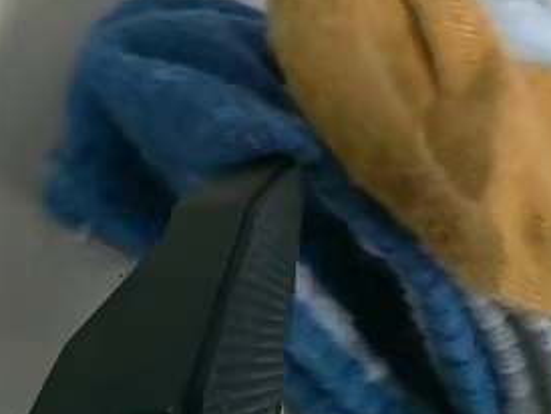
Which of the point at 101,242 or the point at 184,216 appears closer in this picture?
the point at 184,216

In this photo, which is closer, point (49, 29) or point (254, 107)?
point (254, 107)

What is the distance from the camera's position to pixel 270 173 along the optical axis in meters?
0.099

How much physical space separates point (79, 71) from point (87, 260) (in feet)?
0.094

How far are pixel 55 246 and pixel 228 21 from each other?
0.139ft

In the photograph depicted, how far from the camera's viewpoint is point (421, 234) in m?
0.114

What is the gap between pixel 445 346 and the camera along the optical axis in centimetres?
12.3

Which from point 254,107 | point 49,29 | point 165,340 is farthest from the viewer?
point 49,29

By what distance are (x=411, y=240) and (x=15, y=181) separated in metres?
0.059

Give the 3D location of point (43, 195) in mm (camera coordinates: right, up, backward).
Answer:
(-34, 2, -125)

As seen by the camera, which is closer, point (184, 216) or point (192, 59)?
point (184, 216)

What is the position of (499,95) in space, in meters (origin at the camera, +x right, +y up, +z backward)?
(0.037, 0.018, -0.126)

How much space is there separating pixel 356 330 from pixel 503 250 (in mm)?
30

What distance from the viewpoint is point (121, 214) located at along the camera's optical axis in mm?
121

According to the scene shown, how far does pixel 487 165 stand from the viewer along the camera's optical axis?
0.120 metres

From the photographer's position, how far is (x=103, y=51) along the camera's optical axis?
125 mm

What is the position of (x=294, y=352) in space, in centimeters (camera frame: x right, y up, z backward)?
(0.4, -2.4, -13.6)

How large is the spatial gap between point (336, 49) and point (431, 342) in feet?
0.158

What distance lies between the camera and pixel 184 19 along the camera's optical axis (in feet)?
0.439

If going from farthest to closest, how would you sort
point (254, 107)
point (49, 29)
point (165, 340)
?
point (49, 29), point (254, 107), point (165, 340)

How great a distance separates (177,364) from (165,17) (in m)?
0.084

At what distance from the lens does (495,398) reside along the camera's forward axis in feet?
0.429

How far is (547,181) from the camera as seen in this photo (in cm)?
13.3
